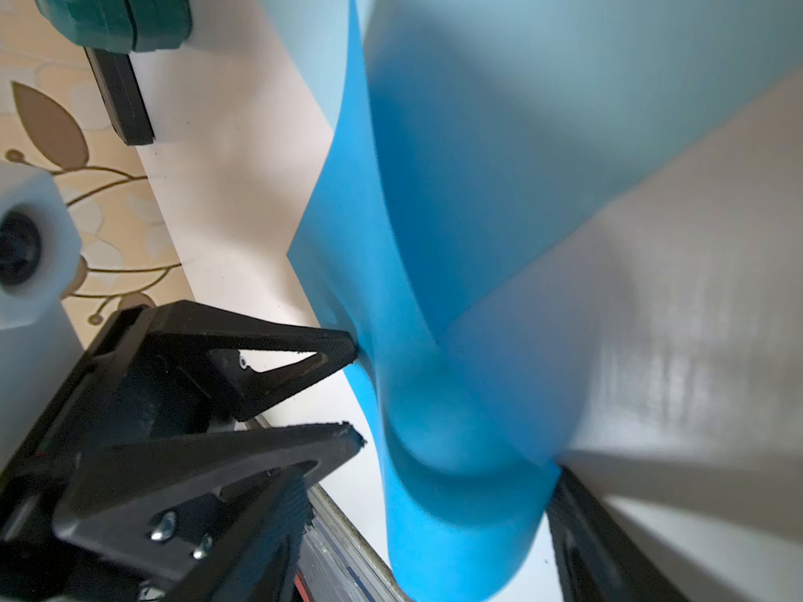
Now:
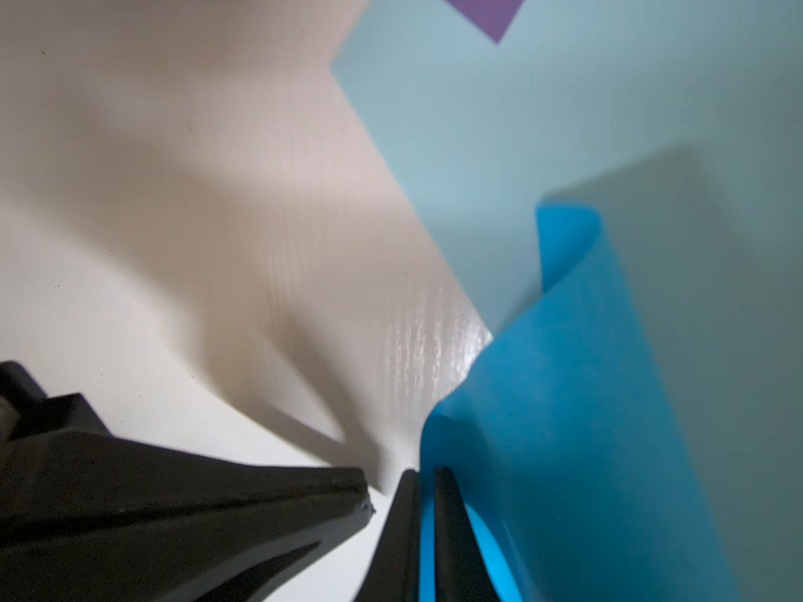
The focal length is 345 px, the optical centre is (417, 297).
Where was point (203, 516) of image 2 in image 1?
[224, 319]
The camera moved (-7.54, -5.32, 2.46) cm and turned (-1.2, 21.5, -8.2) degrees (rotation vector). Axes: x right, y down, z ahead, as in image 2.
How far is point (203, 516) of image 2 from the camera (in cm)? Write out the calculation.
Same point in image 1: (224, 319)
Lens distortion: small, but non-square pixels can throw off triangulation
Estimated depth ≈ 7.5 cm
